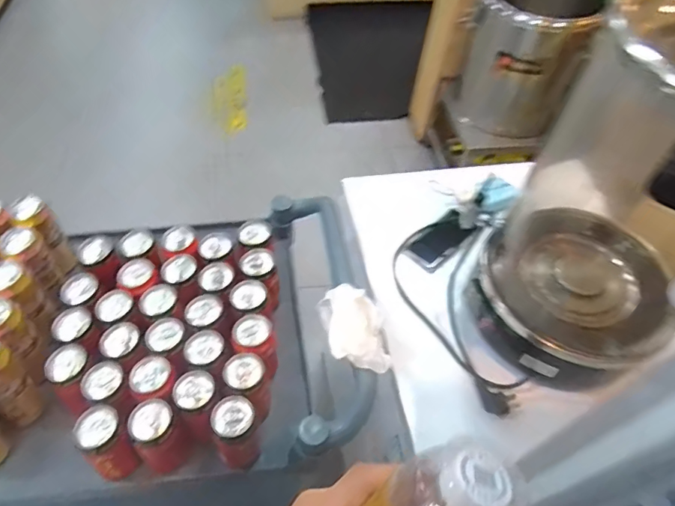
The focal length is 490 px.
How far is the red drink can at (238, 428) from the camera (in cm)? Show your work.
Edges: (229, 395), (244, 469)
Real size ≈ 10.7 cm
Apparent size = √((244 − 229)² + (469 − 395)²) = 76 px
Depth = focal length × real size / apparent size = 490 × 10.7 / 76 = 69.0 cm
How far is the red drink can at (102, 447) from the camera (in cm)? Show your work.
Edges: (87, 409), (120, 480)
Real size ≈ 11.0 cm
Apparent size = √((120 − 87)² + (480 − 409)²) = 78 px
Depth = focal length × real size / apparent size = 490 × 11.0 / 78 = 69.1 cm
